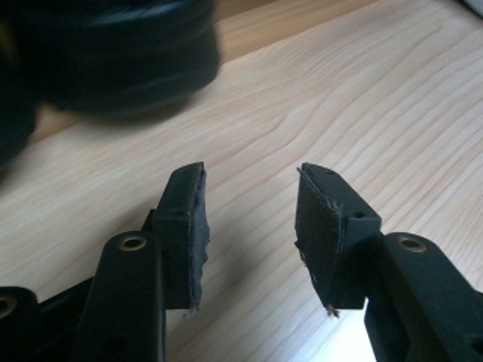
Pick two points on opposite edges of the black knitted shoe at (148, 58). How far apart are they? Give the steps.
Physical size ≈ 7.4 cm
Opposite edges: (21, 58), (218, 58)
Apparent size = 218 − 21 = 197 px
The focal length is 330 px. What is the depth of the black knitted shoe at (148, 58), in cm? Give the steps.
Distance from the camera = focal length × physical size / apparent size = 330 × 7.4 / 197 = 12.4 cm
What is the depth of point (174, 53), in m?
0.12
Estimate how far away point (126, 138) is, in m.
0.14
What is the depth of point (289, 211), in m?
0.14
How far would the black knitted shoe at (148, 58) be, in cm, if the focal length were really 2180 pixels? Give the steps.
Distance from the camera = focal length × physical size / apparent size = 2180 × 7.4 / 197 = 81.9 cm
